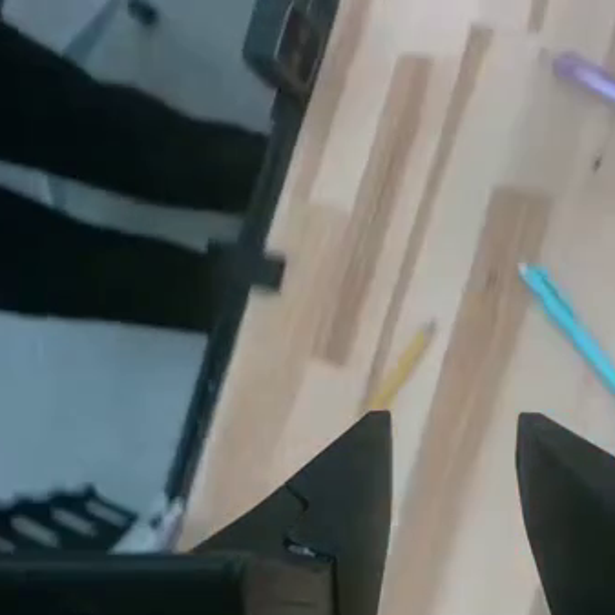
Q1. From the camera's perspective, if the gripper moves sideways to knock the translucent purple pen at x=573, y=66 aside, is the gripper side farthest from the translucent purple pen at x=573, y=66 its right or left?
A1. left

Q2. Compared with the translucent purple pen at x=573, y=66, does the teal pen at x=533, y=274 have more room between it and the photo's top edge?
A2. yes

